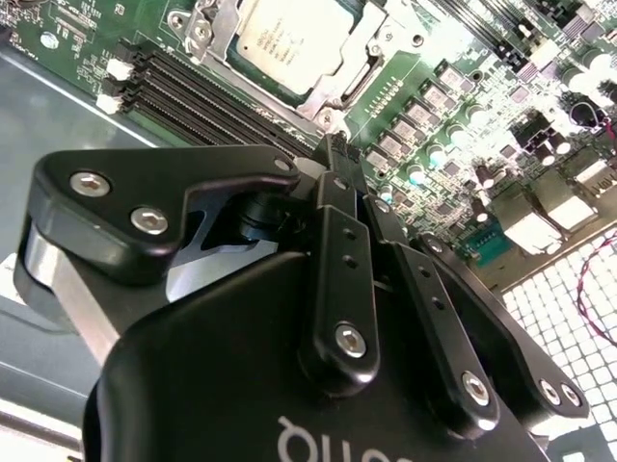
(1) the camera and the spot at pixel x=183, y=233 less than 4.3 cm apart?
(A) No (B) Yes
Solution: A
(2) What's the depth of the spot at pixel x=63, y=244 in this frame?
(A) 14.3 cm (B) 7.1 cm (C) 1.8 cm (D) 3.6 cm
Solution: B
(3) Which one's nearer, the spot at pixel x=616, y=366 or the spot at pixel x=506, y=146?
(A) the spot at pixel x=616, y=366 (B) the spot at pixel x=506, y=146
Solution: A
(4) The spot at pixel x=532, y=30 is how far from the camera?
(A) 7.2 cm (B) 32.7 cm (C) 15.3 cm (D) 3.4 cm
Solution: C
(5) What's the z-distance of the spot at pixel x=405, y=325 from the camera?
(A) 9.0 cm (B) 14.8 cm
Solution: A
